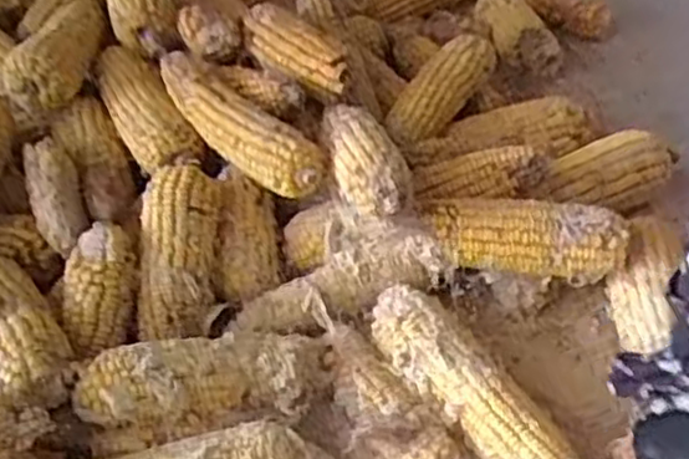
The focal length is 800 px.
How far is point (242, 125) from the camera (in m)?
0.65
